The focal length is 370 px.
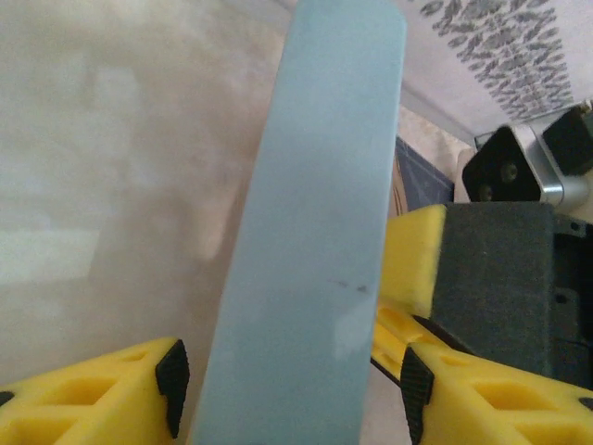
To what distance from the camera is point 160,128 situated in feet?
0.384

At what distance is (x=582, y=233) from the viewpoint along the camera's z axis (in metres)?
0.111

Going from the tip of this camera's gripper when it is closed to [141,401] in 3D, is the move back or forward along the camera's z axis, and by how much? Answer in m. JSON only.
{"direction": "back", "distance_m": 0.024}

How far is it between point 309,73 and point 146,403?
84 millimetres

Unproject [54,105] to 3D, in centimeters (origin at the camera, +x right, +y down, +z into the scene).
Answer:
(-6.2, -3.1, 9.4)

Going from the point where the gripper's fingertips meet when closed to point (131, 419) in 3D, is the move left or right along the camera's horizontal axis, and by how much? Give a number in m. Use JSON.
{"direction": "left", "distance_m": 0.030}

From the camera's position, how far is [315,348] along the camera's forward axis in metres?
0.079

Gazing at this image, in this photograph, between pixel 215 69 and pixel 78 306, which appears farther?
pixel 215 69

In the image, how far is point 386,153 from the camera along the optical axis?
0.307ft

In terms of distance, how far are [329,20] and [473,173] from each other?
119 millimetres

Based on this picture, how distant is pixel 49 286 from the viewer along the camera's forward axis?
8.6 centimetres

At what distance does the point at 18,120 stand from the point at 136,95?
0.035m

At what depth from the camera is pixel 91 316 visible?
3.61 inches

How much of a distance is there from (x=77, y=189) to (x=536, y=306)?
121mm

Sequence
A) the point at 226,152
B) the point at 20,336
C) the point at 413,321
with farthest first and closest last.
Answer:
the point at 226,152 → the point at 413,321 → the point at 20,336

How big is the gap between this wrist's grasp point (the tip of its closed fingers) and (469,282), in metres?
0.050

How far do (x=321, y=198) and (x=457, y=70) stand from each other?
317mm

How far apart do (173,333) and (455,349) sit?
0.255 ft

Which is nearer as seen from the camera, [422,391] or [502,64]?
[422,391]

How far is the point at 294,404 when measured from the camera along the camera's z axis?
7.5 centimetres

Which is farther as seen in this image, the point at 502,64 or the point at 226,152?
the point at 502,64

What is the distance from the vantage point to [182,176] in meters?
0.120

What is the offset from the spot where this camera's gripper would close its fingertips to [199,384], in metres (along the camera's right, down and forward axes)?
(-0.028, 0.014, 0.017)

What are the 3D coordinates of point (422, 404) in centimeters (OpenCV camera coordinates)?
(2.9, 4.0, 8.1)

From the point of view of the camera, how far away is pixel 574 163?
0.137 m

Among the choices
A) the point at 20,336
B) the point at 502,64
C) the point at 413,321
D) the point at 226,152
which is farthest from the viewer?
the point at 502,64

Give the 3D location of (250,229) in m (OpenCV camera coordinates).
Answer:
(-0.009, 0.001, 0.081)
